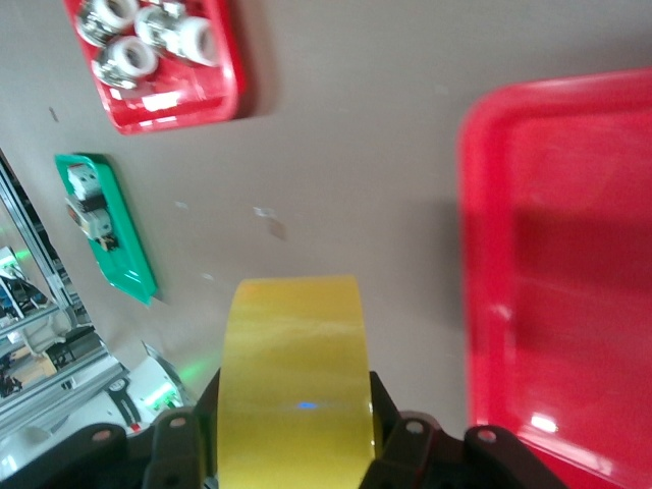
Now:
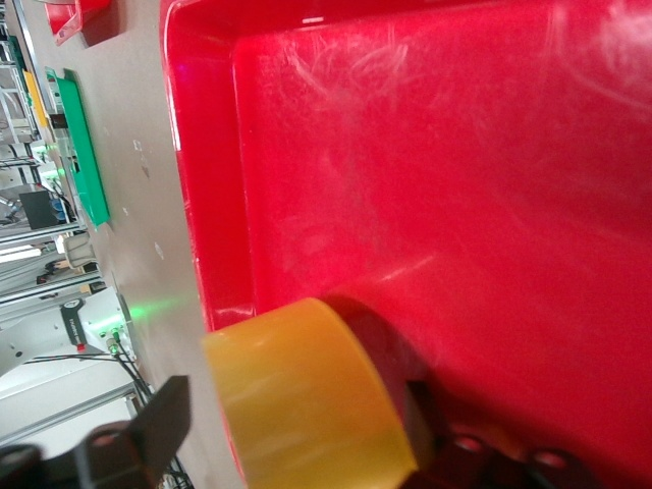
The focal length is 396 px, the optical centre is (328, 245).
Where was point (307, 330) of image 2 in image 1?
out of view
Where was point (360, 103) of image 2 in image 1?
out of view
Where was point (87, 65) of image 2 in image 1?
[148, 148]
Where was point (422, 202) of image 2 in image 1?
out of view
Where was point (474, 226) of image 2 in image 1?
out of view
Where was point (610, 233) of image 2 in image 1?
out of view
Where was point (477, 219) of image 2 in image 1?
out of view
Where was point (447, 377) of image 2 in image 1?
out of view
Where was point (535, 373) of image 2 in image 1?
out of view
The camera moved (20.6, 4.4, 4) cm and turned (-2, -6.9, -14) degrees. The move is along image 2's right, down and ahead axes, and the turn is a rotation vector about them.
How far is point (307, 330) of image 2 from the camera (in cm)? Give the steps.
Same point in image 1: out of view, so can't triangulate
Estimated depth ≈ 13.9 cm
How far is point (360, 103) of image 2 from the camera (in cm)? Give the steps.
Same point in image 1: out of view, so can't triangulate
Estimated depth ≈ 13.3 cm
